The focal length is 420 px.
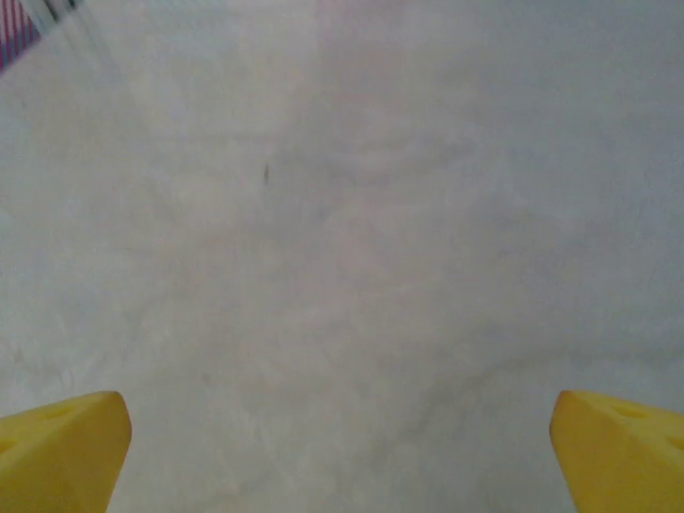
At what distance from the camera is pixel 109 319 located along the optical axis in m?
0.167

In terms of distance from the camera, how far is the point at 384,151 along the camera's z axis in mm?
219

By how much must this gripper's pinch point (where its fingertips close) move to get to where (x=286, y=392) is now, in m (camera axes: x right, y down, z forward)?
(-0.018, 0.011, 0.051)

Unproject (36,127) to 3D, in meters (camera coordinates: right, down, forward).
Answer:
(-0.186, -0.081, 0.258)

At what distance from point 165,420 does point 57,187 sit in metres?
0.152

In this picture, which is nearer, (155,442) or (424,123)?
(155,442)

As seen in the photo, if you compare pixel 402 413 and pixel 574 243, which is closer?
pixel 402 413

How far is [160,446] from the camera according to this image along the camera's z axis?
135 millimetres

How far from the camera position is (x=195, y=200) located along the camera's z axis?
206 millimetres

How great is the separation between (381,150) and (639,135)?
0.132 metres

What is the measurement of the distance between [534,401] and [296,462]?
0.079m

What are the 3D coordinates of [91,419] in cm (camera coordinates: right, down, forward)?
(-4.8, 3.1, 8.1)

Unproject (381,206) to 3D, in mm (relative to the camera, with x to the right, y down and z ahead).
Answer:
(21, -24, 194)

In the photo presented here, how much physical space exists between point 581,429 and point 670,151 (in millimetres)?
188

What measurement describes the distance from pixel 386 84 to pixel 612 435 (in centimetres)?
23.2

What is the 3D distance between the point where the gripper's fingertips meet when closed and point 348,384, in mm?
52

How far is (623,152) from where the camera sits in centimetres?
20.6

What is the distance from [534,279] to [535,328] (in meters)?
0.022

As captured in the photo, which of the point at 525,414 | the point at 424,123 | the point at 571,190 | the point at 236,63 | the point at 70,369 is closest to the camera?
the point at 525,414

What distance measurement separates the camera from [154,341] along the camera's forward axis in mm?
159

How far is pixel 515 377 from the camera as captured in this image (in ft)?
0.461

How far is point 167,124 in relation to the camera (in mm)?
249

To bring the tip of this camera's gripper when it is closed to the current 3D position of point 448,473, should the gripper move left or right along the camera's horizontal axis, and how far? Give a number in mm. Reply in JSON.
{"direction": "right", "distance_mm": 33}

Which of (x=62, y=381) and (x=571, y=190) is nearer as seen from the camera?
(x=62, y=381)

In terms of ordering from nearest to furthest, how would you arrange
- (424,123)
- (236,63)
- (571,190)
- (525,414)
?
(525,414) → (571,190) → (424,123) → (236,63)

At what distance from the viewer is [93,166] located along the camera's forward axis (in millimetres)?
230

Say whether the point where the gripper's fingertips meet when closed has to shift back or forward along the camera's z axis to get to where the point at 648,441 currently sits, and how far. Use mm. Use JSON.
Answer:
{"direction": "back", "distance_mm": 26}
